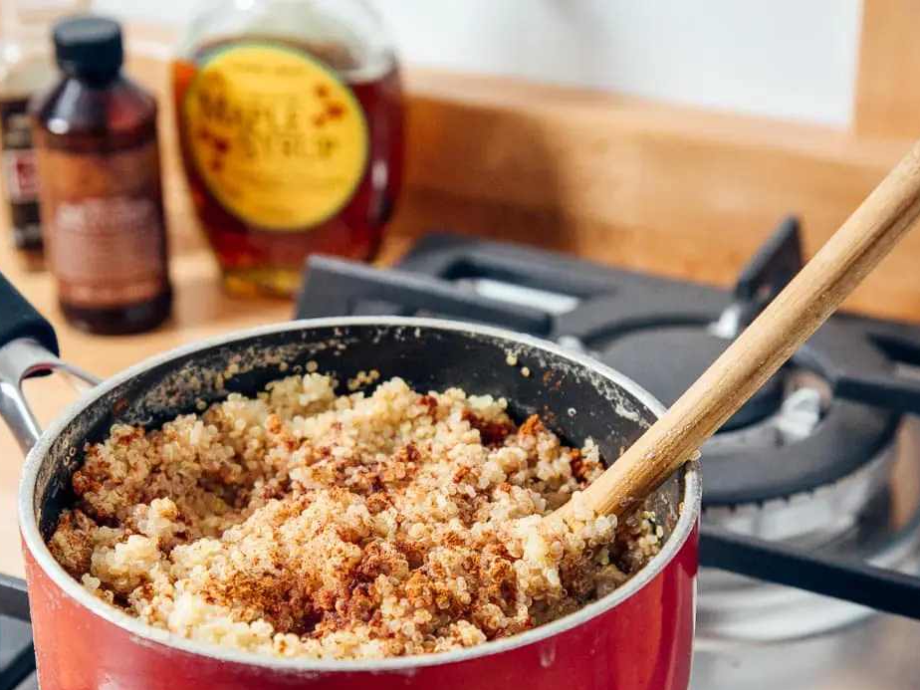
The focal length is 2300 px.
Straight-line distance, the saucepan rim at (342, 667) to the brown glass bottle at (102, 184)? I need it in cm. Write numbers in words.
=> Thirty-six centimetres.
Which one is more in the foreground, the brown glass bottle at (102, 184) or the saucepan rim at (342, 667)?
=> The saucepan rim.
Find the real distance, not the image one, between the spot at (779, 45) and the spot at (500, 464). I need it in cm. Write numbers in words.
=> Thirty-one centimetres.
